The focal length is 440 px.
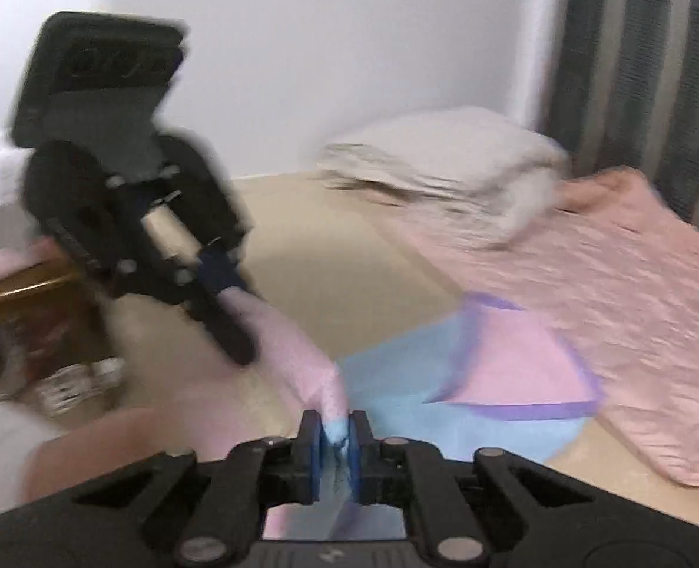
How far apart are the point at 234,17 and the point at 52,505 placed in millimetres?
653

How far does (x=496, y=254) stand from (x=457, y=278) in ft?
0.295

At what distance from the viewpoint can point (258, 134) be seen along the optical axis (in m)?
0.659

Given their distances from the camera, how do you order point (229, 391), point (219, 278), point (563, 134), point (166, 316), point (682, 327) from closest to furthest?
point (219, 278), point (229, 391), point (166, 316), point (682, 327), point (563, 134)

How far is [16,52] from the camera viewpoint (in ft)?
1.329

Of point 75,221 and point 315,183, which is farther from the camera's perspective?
point 315,183

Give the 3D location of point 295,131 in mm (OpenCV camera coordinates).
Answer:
(-87, -254, 695)

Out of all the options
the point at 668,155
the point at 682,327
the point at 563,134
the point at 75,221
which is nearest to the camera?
the point at 75,221

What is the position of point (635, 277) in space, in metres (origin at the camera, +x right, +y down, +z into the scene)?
(0.398, -0.017, 0.518)

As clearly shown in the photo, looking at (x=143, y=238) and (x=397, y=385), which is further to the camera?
(x=397, y=385)

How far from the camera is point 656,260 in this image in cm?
58.0

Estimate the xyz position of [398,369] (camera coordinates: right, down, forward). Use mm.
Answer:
(38, 65, 330)

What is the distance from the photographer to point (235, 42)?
22.02 inches

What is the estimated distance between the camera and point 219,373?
0.991 ft

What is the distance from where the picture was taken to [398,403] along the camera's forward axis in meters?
0.297

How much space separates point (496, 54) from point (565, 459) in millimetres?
899

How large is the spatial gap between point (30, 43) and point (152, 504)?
25.64 inches

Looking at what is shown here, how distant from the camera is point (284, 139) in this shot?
691 mm

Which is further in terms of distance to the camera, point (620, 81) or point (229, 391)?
point (620, 81)

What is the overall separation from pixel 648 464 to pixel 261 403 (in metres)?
0.296

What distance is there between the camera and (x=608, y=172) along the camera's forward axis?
68.9 centimetres

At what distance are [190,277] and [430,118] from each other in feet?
1.977

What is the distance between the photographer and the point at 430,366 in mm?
336
